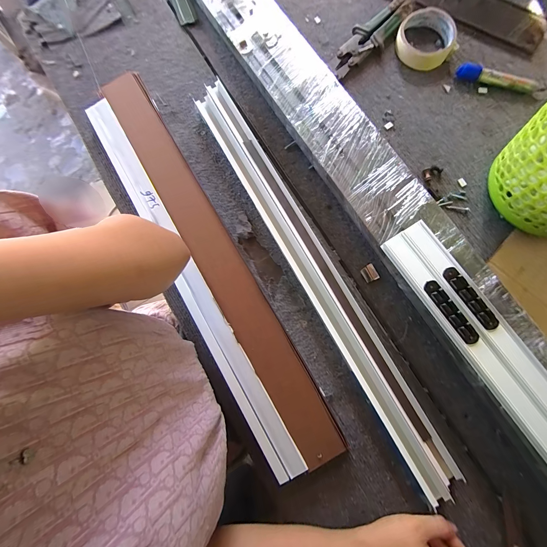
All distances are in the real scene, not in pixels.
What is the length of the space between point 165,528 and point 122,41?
71.2cm

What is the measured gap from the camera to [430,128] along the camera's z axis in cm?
42.1

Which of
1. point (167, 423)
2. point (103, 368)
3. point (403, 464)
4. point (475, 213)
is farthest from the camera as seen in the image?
point (475, 213)

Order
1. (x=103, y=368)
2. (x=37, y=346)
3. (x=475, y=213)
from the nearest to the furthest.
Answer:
(x=37, y=346) → (x=103, y=368) → (x=475, y=213)

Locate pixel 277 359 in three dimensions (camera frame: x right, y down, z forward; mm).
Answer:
(5, 117, 360)

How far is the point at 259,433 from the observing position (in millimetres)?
361

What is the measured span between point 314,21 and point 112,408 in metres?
0.643

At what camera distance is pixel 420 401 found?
35.0 cm

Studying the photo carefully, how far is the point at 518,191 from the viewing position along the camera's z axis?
33.3 cm

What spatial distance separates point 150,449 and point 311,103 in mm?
461

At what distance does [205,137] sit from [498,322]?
1.601 feet

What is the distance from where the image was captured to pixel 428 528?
0.311 m

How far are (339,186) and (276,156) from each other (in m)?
0.128

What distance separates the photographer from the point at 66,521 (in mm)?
158

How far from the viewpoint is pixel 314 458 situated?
0.343 m

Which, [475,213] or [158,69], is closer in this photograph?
[475,213]

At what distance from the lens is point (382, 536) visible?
310 millimetres

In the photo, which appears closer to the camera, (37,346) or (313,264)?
(37,346)

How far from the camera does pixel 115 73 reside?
480 mm

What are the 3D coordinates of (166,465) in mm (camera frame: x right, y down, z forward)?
(-86, 154, 212)

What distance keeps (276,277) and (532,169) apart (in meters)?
0.334

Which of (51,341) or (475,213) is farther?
(475,213)

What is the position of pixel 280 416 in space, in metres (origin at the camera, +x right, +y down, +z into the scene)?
(0.010, 0.194, 0.357)
